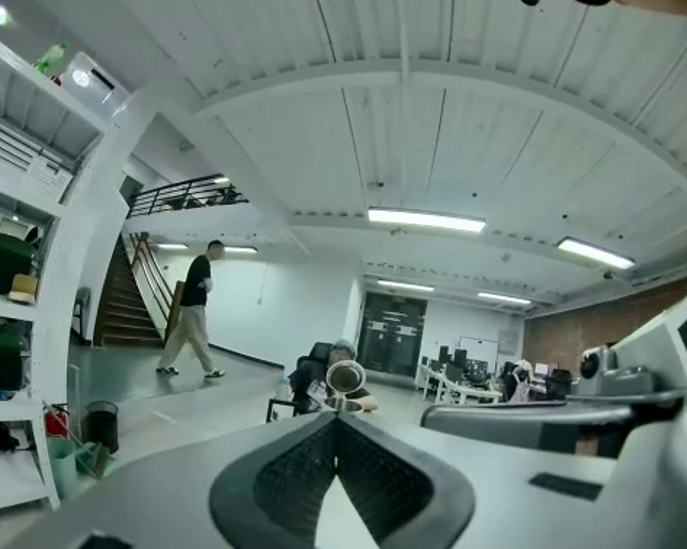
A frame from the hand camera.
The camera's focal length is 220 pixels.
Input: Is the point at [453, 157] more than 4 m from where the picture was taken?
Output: no
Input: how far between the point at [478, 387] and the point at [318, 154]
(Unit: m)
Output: approximately 3.55 m
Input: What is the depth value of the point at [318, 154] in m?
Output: approximately 2.13 m
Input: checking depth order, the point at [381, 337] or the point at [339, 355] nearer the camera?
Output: the point at [339, 355]
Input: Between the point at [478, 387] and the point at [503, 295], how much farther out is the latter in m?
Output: approximately 1.42 m
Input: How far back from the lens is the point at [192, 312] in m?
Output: approximately 2.21 m
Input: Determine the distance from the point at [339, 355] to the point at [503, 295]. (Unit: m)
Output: approximately 4.17 m
